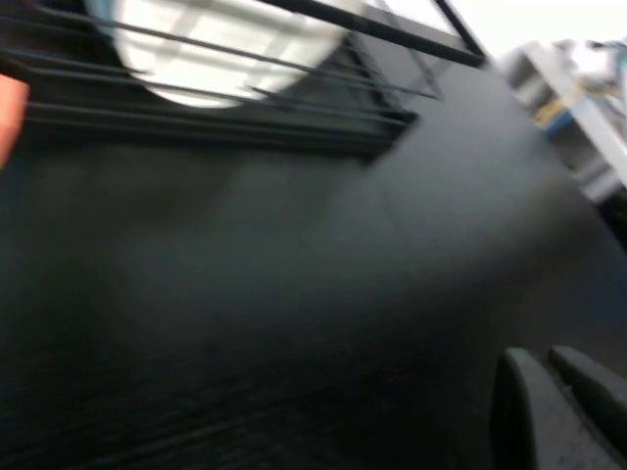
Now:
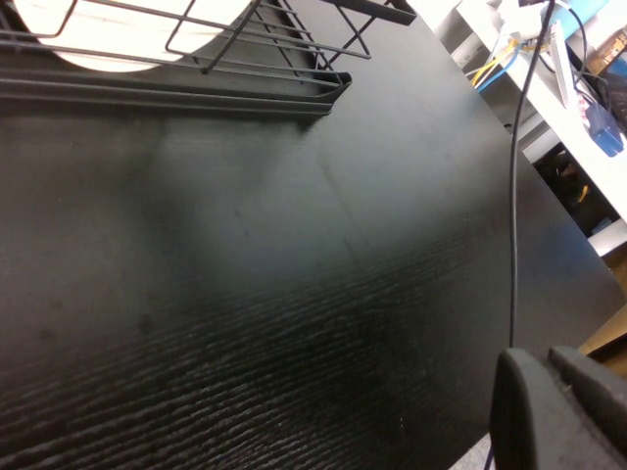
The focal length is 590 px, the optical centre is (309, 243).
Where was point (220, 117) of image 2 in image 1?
[290, 149]
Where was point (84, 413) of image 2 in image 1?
[151, 425]
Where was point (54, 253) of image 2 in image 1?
[133, 271]
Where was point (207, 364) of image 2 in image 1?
[265, 388]
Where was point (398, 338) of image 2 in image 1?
[451, 377]
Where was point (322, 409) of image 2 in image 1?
[373, 442]
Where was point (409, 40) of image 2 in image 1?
[475, 79]
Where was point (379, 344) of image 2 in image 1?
[432, 381]
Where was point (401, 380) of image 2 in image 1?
[452, 420]
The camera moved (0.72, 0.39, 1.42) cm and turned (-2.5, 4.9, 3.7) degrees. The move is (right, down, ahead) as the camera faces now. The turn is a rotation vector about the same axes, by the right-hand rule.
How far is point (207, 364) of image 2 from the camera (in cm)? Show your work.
Match in image 1: (265, 388)
Lens distortion: small
Corrected for the turn = (265, 388) rotated by (2.5, -4.9, -3.7) degrees = (223, 366)
Shift in x = 223 - 207 = 16 px
Pixels from centre = 223 - 309 = -86 px
Depth = (focal length * move right - pixels from centre * move ahead) / shift = (590 * 0.72 - (-86) * 1.42) / 16 = (424.8 - (-122.12)) / 16 = 546.92 / 16 = 34.2 cm
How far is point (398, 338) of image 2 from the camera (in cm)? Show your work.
Match in image 1: (451, 377)
Lens distortion: small
Corrected for the turn = (451, 377) rotated by (2.5, -4.9, -3.7) degrees = (405, 341)
Shift in x = 405 - 398 = 7 px, too small to triangulate
Depth by eye: about 47.4 cm
